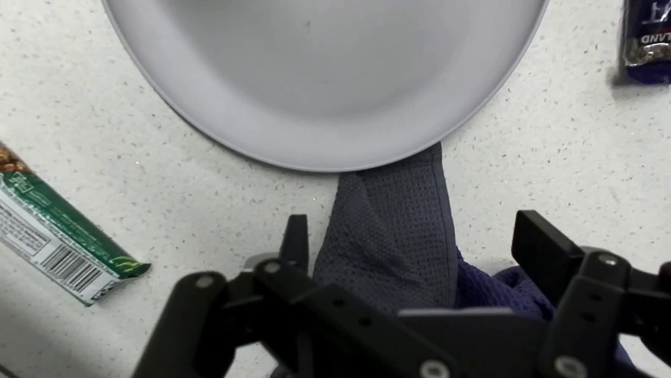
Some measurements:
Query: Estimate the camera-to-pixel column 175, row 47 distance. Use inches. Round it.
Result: Approximately 9 inches.
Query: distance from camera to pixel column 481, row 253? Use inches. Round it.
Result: Approximately 12 inches.
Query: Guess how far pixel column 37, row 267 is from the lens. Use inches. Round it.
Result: Approximately 10 inches.
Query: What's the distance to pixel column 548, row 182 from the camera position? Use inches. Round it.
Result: Approximately 11 inches.
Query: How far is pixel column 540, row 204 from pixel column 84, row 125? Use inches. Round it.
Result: Approximately 13 inches.
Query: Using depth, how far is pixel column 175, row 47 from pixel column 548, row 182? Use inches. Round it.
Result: Approximately 11 inches.
